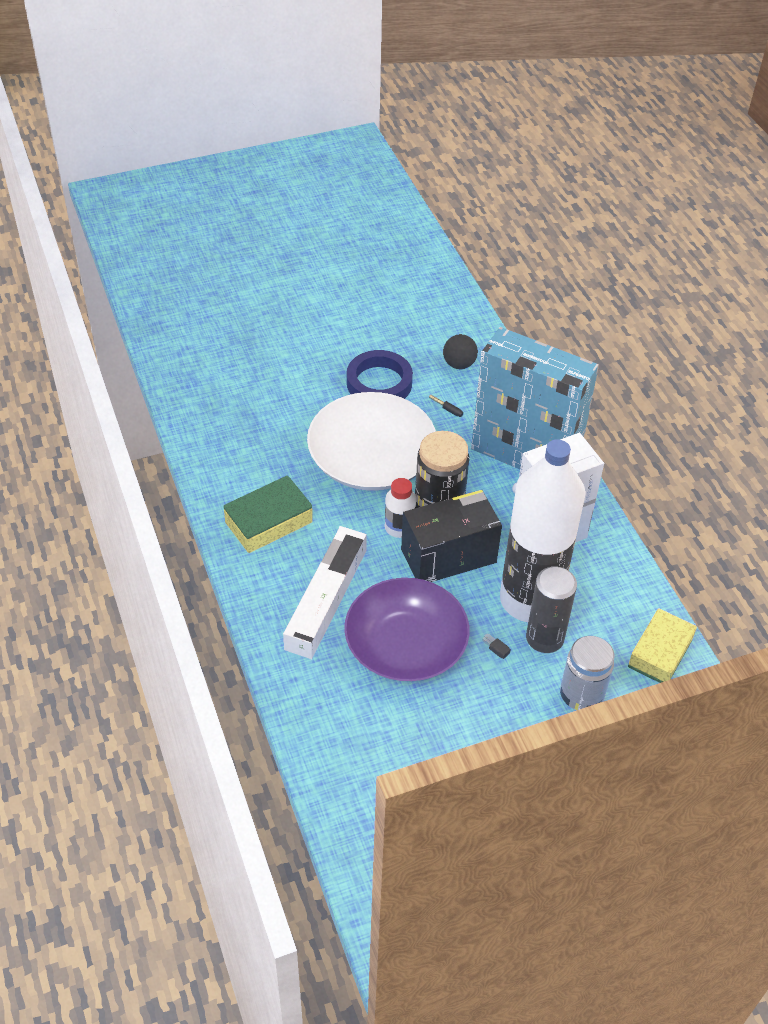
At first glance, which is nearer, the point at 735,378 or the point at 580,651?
the point at 580,651

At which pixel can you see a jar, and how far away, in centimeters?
(587, 672), 163.5 centimeters

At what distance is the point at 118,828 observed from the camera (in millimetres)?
2428

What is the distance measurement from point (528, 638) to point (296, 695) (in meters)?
0.325

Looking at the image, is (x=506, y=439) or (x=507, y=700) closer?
(x=507, y=700)

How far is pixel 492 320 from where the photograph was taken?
219.5 centimetres

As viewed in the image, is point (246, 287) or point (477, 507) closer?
point (477, 507)

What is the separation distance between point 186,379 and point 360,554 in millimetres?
467

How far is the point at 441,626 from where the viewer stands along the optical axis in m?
1.781

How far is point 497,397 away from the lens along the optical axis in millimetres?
1893

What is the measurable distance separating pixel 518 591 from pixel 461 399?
43.3cm

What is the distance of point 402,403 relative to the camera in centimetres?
200.5

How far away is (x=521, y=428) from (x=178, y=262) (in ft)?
2.432

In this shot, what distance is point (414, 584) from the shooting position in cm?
180.0

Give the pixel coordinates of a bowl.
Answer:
[368, 439]

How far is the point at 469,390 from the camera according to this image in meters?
2.086

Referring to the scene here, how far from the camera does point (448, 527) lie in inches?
70.48

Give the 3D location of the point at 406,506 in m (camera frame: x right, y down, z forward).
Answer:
(0.032, -0.008, 1.839)

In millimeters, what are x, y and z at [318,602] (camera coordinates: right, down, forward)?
(-89, 123, 1761)
